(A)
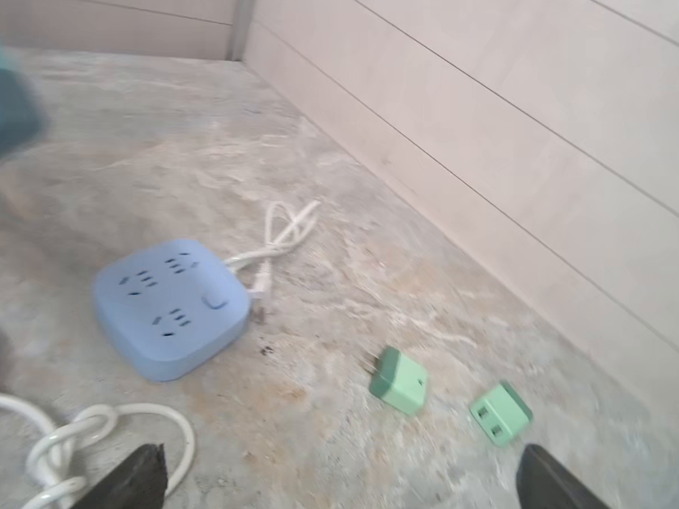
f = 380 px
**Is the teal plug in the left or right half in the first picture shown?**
Right.

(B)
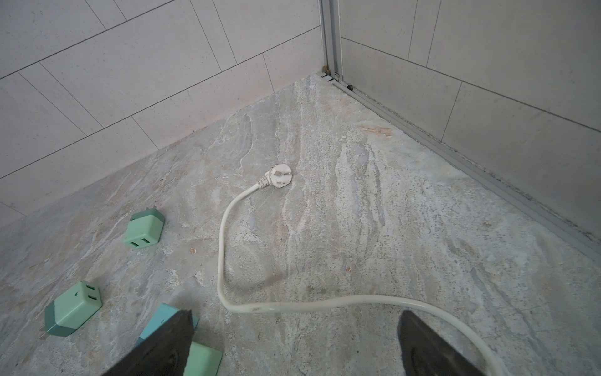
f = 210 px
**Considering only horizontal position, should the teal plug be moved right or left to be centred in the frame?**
Right.

